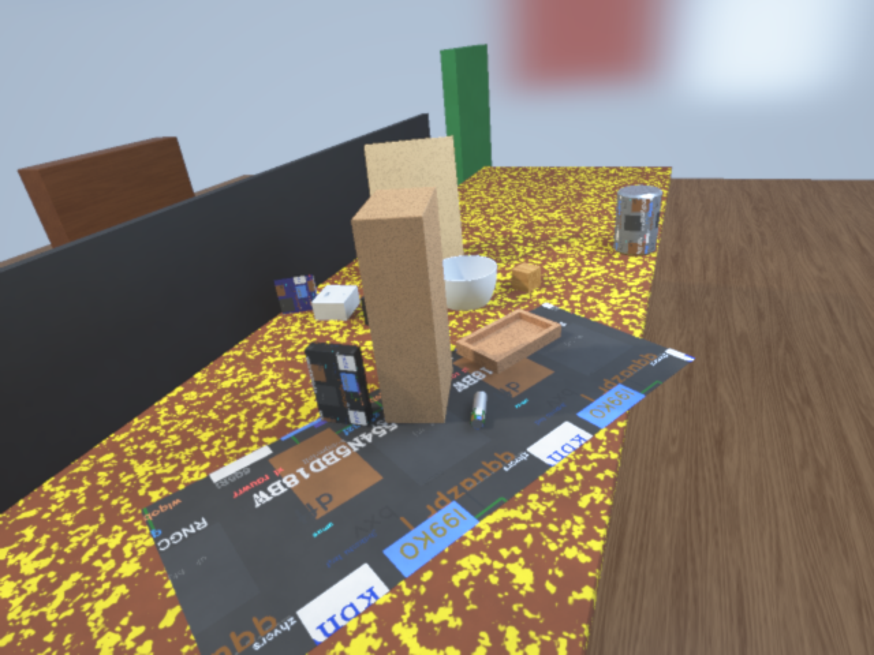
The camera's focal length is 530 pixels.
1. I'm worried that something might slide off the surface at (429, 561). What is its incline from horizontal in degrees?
3°.
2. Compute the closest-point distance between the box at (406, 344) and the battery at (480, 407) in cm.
3.0 centimeters.
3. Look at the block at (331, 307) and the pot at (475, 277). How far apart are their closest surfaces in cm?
12.7 centimeters.
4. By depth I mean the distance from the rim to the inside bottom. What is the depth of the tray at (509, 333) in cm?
1.1 centimeters.
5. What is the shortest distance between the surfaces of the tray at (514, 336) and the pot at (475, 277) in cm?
6.3 centimeters.
